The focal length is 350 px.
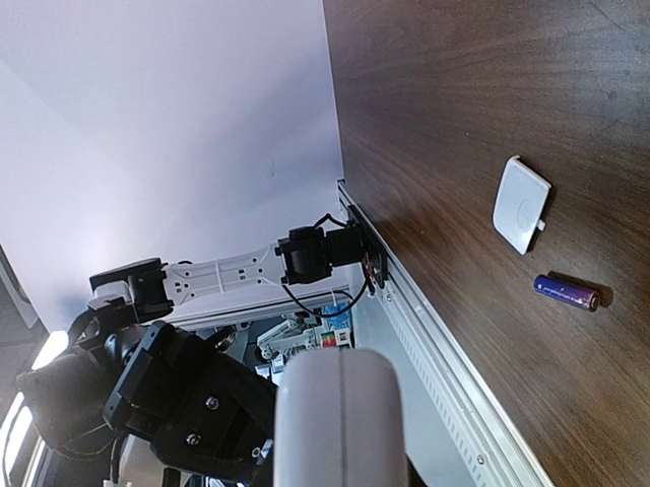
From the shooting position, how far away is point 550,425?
0.547 feet

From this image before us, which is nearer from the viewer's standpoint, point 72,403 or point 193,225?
point 72,403

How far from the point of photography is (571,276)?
146mm

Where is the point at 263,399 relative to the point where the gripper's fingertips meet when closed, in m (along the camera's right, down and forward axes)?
(-0.031, 0.016, 0.050)

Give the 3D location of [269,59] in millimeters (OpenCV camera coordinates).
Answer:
(-115, -347, 588)

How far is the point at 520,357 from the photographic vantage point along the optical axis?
0.657 ft

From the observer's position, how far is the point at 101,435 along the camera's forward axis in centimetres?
16.5

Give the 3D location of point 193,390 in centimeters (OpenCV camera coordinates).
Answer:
(-6.6, 7.2, 14.7)

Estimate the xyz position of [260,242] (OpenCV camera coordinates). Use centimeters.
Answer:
(-15.5, 0.3, 76.3)

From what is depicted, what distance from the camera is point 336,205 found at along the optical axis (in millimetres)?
748

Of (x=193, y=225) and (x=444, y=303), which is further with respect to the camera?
(x=193, y=225)

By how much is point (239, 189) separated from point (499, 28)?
62.0 centimetres

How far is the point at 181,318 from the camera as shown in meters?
0.82

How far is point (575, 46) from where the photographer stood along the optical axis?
107 millimetres

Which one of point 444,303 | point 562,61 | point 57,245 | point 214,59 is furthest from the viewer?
point 57,245

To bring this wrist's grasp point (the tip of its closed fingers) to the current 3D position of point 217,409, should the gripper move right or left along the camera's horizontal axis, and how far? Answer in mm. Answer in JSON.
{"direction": "left", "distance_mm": 55}

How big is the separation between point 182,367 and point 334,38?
1.802 feet

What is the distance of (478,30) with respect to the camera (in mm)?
170

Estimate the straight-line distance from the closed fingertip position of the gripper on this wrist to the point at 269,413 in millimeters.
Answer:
57

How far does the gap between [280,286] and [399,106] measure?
0.59m

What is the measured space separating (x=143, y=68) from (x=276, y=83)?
10.85 inches

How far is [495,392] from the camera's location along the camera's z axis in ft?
0.78

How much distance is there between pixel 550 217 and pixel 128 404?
0.761 feet

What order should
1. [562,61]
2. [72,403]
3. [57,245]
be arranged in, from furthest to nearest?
[57,245]
[72,403]
[562,61]

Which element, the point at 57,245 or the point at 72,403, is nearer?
the point at 72,403

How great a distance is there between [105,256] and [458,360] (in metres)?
0.79

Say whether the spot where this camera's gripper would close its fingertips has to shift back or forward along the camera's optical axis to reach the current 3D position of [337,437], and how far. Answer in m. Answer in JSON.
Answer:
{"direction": "back", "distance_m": 0.039}
